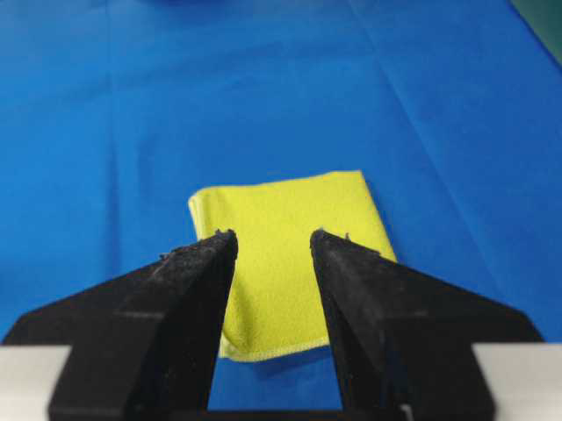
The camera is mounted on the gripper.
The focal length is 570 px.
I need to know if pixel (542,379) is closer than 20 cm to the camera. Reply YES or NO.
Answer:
YES
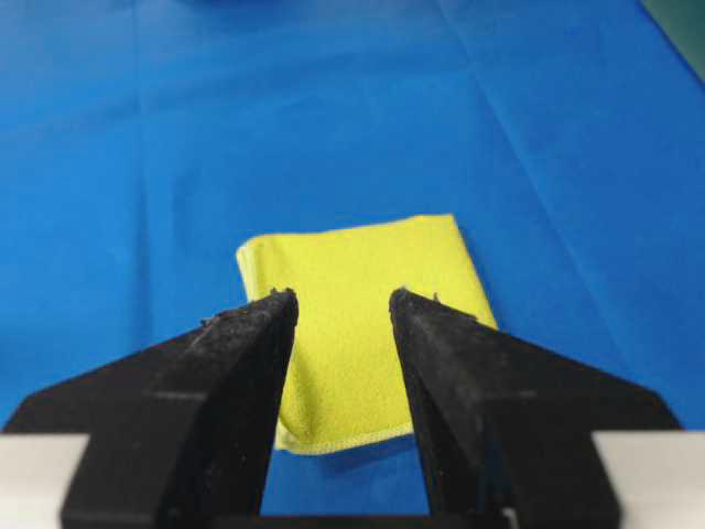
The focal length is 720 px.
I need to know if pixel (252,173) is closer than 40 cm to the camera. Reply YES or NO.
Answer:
NO
